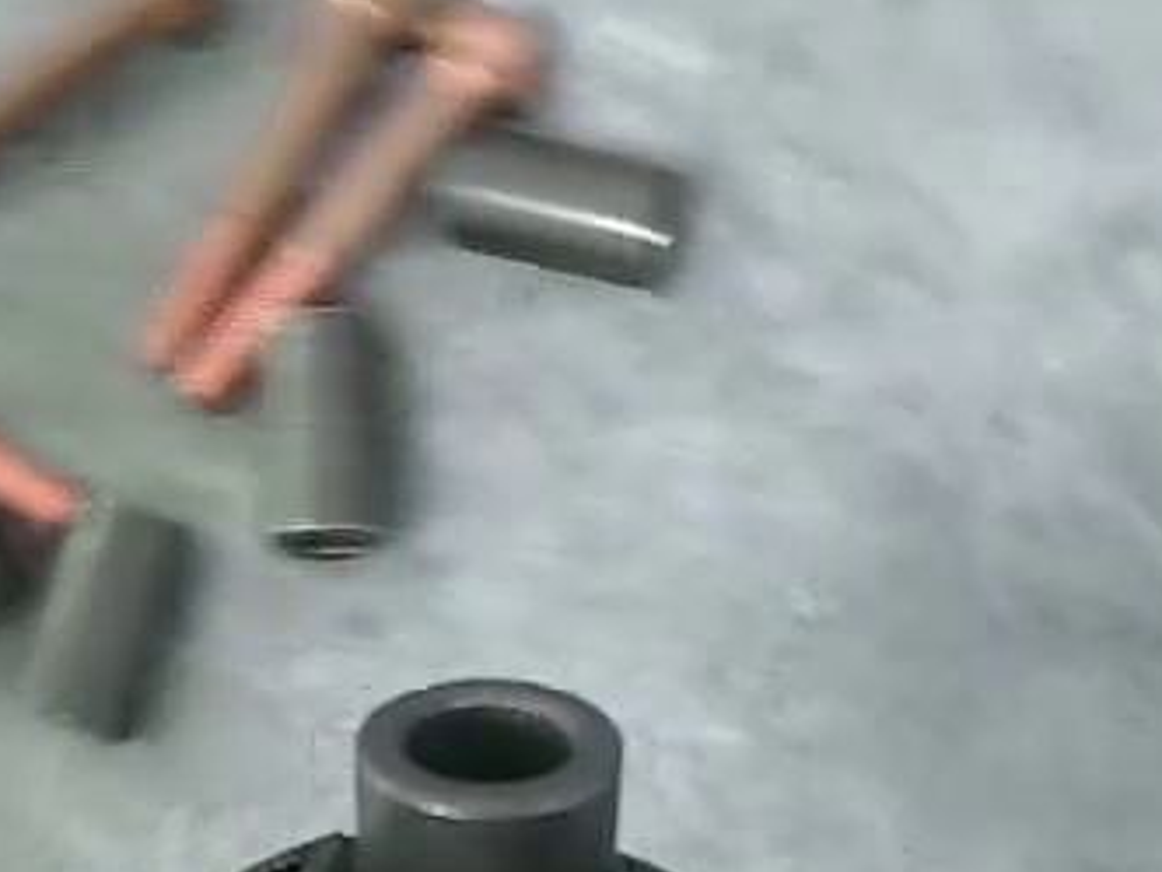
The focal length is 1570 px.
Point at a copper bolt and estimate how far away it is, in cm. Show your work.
Location: (488, 57)
Endpoints: (183, 360), (520, 19)
Apparent size = sqrt((520 - 183)^2 + (360 - 19)^2) = 479 px
True size ≈ 7.2 cm
Depth = focal length * true size / apparent size = 1570 * 7.2 / 479 = 23.6 cm
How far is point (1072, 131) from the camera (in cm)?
22.6
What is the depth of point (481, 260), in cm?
24.3
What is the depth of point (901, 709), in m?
0.218
